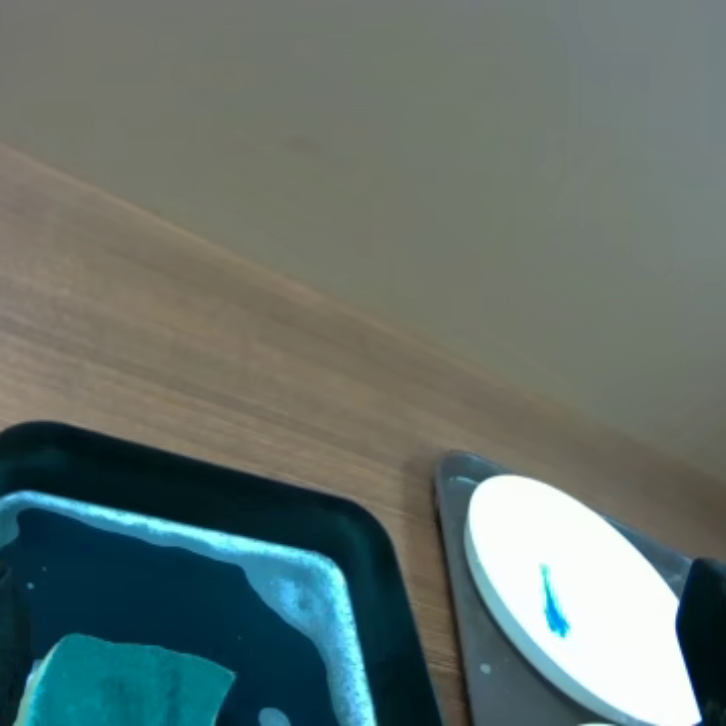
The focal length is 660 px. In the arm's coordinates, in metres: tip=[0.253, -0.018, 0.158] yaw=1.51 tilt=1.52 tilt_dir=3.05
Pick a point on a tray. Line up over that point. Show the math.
Tray: at (458, 505)
Spot straight below the gripper: below the image
Error right in the image ≈ 0.177 m
Error up in the image ≈ 0.282 m
Image right, in the arm's axes = (cos(yaw), sin(yaw)) = (cos(1.51), sin(1.51)) = (0.061, 0.998)
Image up, in the arm's axes = (-sin(yaw), cos(yaw)) = (-0.998, 0.061)
Move = error right × image right + error up × image up = 0.177 × (0.061, 0.998) + 0.282 × (-0.998, 0.061) = (-0.271, 0.194) m
Goal = tip + move = (0.253, -0.018) + (-0.271, 0.194) = (-0.018, 0.176) m
Distance to move = √((-0.271)² + 0.194²) = 0.333 m
Already lined up (within 0.02 m)? 0.333 ≥ 0.02, so no
